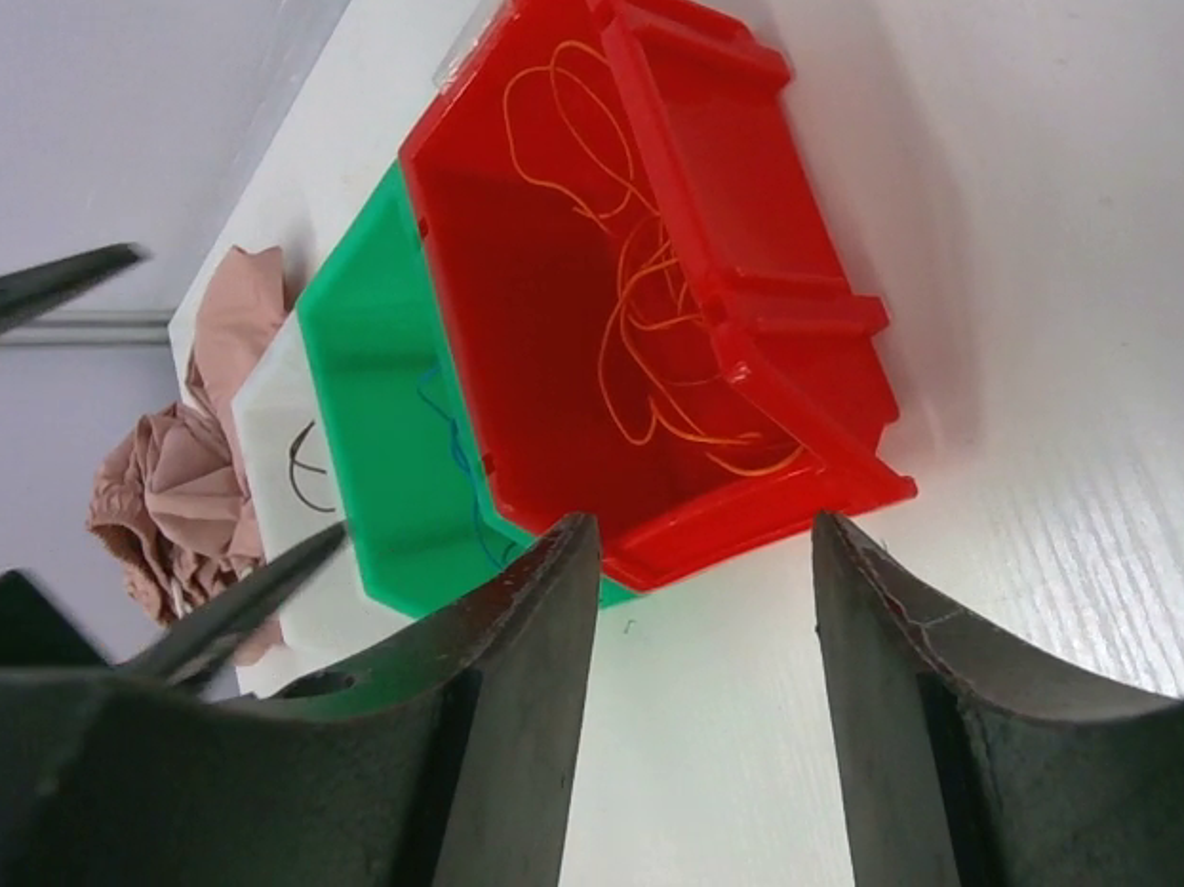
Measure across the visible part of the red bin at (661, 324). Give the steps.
Actual size: about 13.1 cm
Edges: (443, 321), (820, 219)
Apparent size = sqrt((820 - 443)^2 + (321 - 219)^2) = 391 px
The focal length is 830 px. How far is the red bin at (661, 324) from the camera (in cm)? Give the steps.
Distance = focal length * actual size / apparent size = 830 * 13.1 / 391 = 27.8 cm
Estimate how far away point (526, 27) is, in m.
0.247
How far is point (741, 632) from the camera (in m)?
0.312
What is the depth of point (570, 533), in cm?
12.8
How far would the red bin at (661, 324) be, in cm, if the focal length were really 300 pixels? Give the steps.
Distance = focal length * actual size / apparent size = 300 * 13.1 / 391 = 10.1 cm
